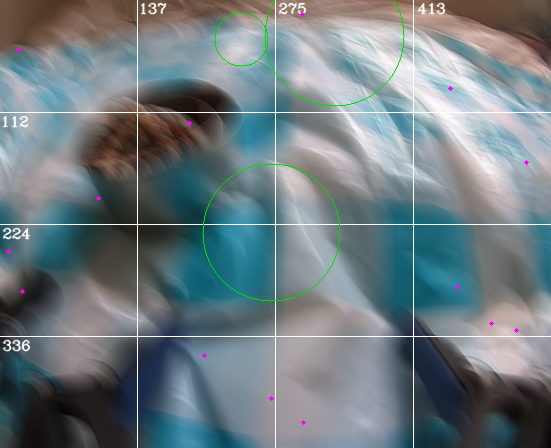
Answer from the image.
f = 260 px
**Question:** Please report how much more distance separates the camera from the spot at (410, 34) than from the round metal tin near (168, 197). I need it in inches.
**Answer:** 7.7

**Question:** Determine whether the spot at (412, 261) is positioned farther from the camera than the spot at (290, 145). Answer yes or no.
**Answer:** No.

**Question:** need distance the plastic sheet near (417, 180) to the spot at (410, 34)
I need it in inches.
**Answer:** 15.1

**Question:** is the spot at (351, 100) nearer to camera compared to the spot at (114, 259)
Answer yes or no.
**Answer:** No.

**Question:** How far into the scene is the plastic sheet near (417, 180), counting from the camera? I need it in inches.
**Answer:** 5.1

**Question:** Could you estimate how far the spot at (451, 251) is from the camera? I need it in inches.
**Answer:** 4.4

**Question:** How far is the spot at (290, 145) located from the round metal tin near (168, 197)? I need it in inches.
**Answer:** 3.0

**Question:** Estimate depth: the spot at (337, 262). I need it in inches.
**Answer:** 4.4

